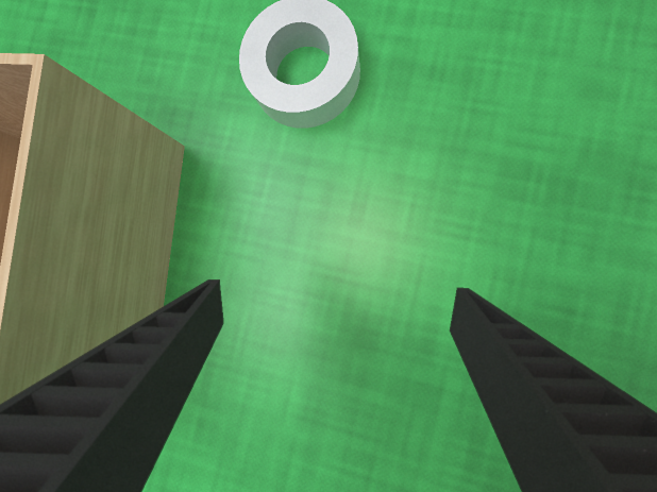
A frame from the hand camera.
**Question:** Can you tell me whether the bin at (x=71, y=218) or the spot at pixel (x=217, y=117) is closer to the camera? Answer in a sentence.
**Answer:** Of the two, the bin at (x=71, y=218) and the spot at pixel (x=217, y=117), the one nearest the camera is the bin at (x=71, y=218).

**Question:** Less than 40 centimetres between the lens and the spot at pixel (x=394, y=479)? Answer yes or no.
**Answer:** Yes.

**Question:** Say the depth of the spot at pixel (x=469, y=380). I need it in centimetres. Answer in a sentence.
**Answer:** In this image, the depth of the spot at pixel (x=469, y=380) is roughly 16.9 centimetres.

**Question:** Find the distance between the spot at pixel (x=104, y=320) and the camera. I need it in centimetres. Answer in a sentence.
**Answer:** From the lens, the spot at pixel (x=104, y=320) is about 15.3 centimetres away.

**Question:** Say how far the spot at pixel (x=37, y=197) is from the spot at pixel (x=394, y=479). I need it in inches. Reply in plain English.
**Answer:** Straight-line distance, the spot at pixel (x=37, y=197) to the spot at pixel (x=394, y=479): 7.4 inches.

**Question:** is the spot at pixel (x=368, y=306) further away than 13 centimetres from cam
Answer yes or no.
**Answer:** Yes.

